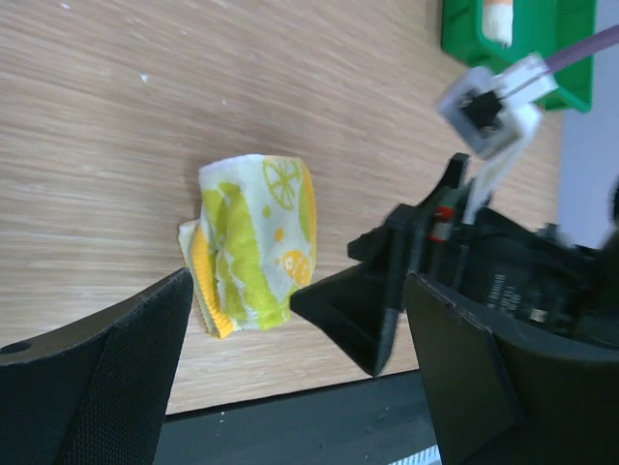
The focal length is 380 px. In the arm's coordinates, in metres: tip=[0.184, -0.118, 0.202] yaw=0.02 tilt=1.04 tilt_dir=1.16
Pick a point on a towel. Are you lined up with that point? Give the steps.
Towel: pixel (248, 249)
Going straight down, the gripper lands at: (167, 261)
Error right in the image ~ 0.040 m
Error up in the image ~ 0.010 m
Image right, in the arm's axes = (cos(yaw), sin(yaw)) = (cos(0.02), sin(0.02)) = (1.000, 0.020)
Image up, in the arm's axes = (-sin(yaw), cos(yaw)) = (-0.020, 1.000)
Move = error right * image right + error up * image up = 0.040 * (1.000, 0.020) + 0.010 * (-0.020, 1.000) = (0.040, 0.011) m
Goal = tip + move = (0.184, -0.118) + (0.040, 0.011) = (0.224, -0.107) m
Length of the move = sqrt(0.040**2 + 0.011**2) = 0.041 m
Lined up (within 0.02 m)? 0.041 >= 0.02, so no
